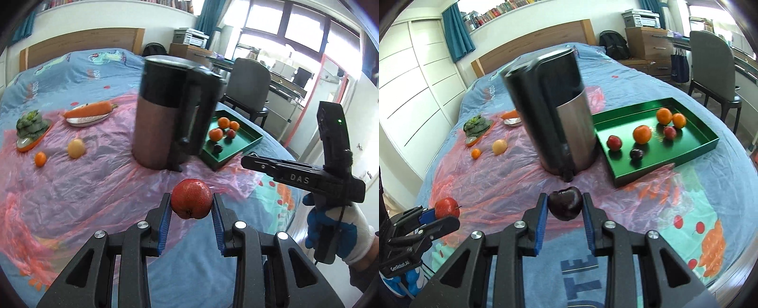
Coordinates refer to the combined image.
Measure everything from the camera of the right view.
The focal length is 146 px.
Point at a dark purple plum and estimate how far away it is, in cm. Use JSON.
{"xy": [566, 203], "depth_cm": 10.6}
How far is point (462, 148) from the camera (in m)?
0.559
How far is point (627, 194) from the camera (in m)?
0.223
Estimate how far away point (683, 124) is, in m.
0.268
